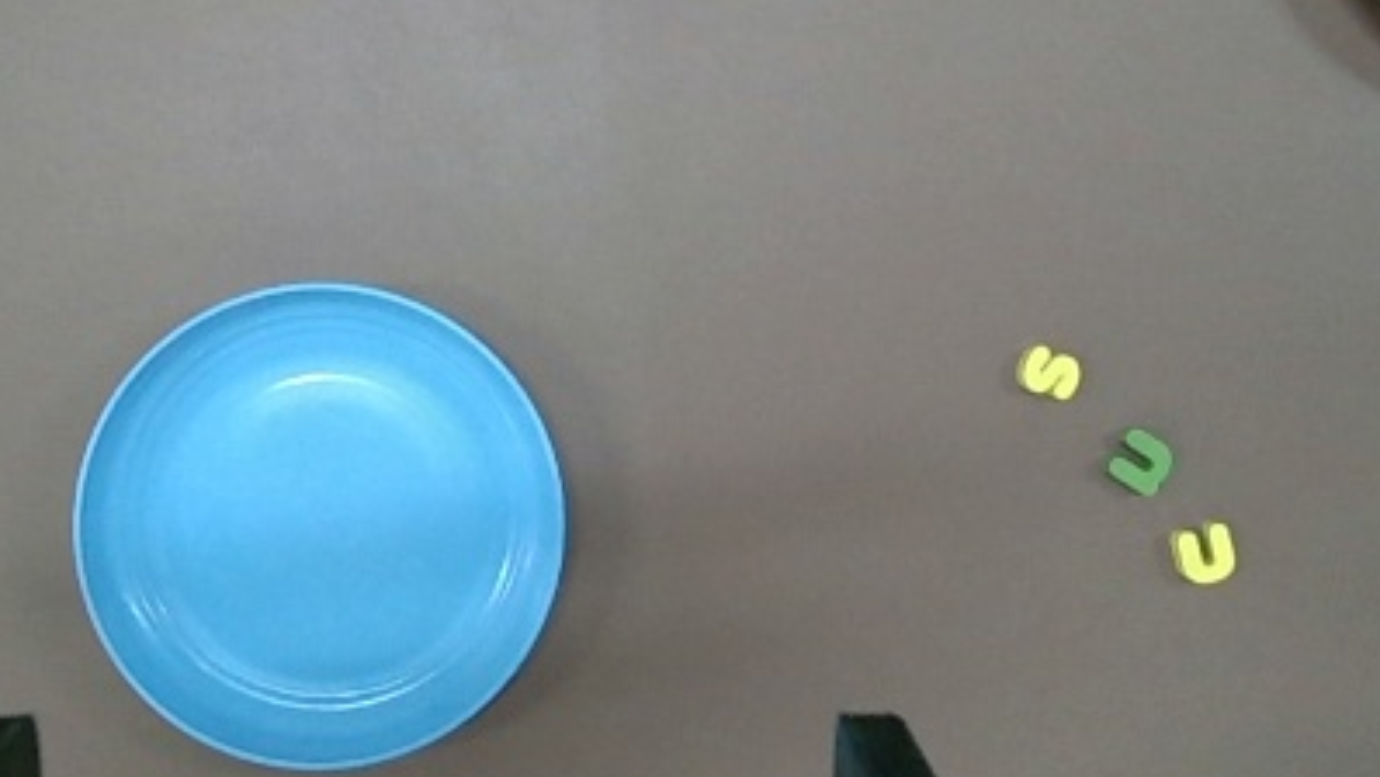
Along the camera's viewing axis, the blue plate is 565 millimeters out.
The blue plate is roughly 197 millimeters across.
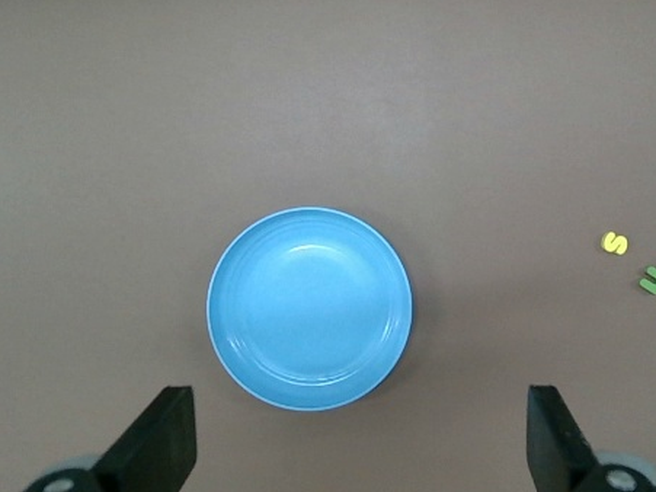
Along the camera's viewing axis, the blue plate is 566 millimeters out.
